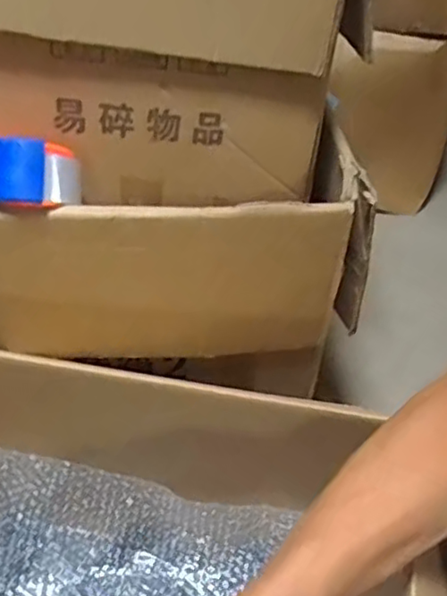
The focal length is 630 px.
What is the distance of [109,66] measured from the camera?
656mm

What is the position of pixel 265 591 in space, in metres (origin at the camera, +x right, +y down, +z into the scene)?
(0.023, 0.166, 0.344)

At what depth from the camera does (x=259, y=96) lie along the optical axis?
684mm

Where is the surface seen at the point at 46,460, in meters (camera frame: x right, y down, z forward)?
(-0.177, 0.163, 0.627)

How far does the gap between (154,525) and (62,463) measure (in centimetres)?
11.3

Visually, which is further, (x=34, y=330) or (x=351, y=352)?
(x=351, y=352)

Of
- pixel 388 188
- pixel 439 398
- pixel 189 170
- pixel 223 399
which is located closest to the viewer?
pixel 439 398

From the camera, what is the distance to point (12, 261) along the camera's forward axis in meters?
0.653

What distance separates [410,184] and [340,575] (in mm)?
1485

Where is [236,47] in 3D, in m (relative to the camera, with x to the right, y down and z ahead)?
(0.015, -0.267, 0.704)

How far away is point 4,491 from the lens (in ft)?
2.070

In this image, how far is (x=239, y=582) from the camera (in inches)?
24.65

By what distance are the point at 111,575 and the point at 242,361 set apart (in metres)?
0.294

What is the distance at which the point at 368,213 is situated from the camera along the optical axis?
0.701m

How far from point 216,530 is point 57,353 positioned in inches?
10.90

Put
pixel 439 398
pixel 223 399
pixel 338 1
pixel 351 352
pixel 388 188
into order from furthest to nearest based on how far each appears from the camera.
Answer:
1. pixel 388 188
2. pixel 351 352
3. pixel 338 1
4. pixel 223 399
5. pixel 439 398

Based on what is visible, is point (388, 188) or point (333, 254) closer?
point (333, 254)

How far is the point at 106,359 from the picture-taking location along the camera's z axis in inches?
29.87

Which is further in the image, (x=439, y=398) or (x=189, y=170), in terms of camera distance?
(x=189, y=170)

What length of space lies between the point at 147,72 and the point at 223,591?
20.86 inches

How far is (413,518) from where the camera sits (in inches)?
14.71

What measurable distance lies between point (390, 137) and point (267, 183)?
918mm

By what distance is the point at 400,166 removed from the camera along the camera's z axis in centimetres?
164.1
